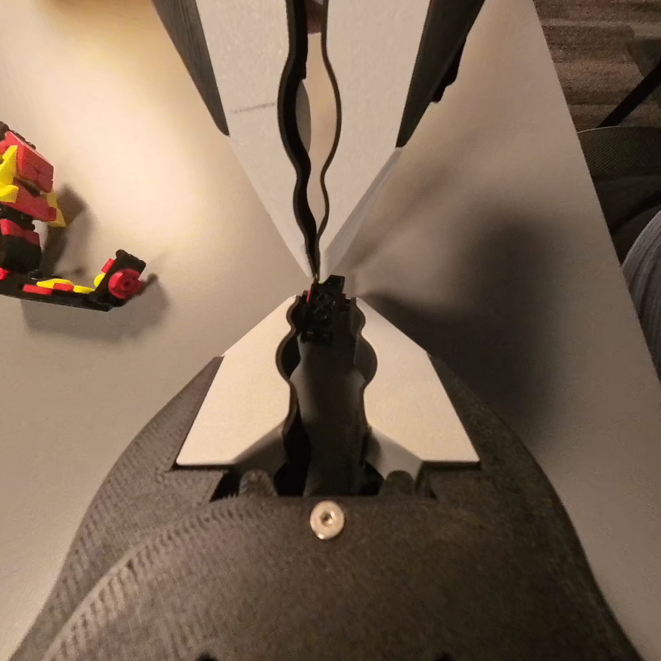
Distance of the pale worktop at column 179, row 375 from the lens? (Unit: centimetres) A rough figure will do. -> Close to 14 cm.
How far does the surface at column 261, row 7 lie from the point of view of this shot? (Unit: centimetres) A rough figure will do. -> 7 cm from the camera.
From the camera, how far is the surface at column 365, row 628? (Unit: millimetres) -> Maybe 39 mm.
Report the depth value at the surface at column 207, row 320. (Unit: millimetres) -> About 150 mm from the camera.
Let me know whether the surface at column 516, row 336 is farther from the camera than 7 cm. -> Yes
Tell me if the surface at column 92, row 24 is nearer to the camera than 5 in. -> No
